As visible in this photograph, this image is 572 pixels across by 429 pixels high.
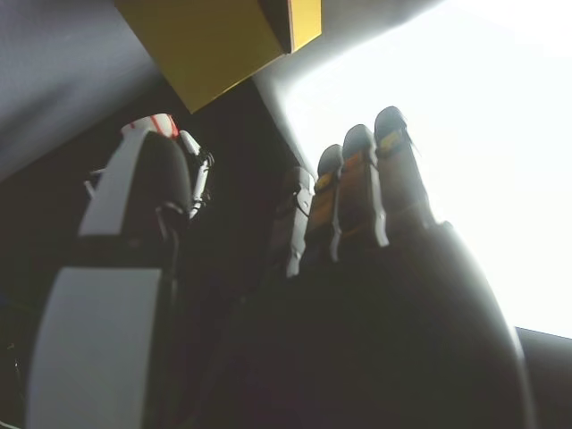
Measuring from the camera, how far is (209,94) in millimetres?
227

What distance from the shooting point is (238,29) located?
0.20 meters

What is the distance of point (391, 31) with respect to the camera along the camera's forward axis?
0.43 m

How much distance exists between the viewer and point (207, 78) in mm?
221

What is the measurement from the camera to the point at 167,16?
20.2cm

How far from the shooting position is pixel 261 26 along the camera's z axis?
198mm

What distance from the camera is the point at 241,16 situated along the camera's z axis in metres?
0.20

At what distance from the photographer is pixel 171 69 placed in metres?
0.22
